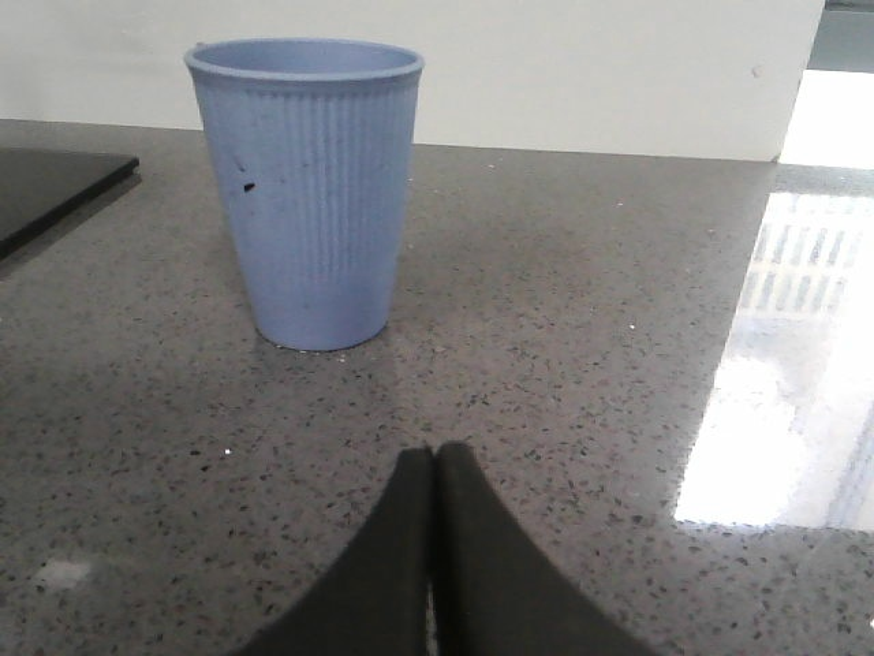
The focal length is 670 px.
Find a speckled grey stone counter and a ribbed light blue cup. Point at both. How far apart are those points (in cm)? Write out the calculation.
Speckled grey stone counter: pixel (574, 343), depth ≈ 28.4 cm
Ribbed light blue cup: pixel (312, 192), depth ≈ 22.9 cm
Gap in the image plane ≈ 11.4 cm
Depth gap = 28.4 - 22.9 = 5.5 cm
Distance = √(gap in the image plane² + depth gap²) = √(11.4² + 5.5²) = 12.7 cm
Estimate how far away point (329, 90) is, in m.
0.210
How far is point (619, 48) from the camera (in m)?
0.514
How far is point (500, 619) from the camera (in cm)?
6.5
